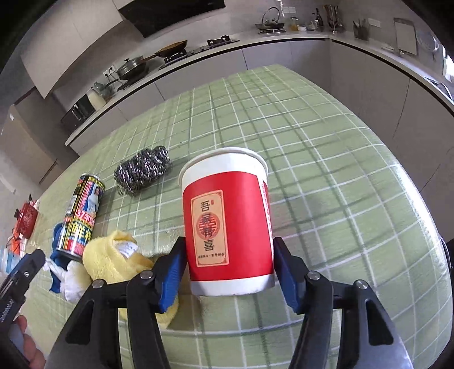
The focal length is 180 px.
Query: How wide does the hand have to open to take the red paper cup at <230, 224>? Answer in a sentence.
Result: Measured across, the red paper cup at <230, 224> comes to 5.2 centimetres.
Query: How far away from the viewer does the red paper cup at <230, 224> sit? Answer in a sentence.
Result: The red paper cup at <230, 224> lies at roughly 9.1 centimetres from the camera.
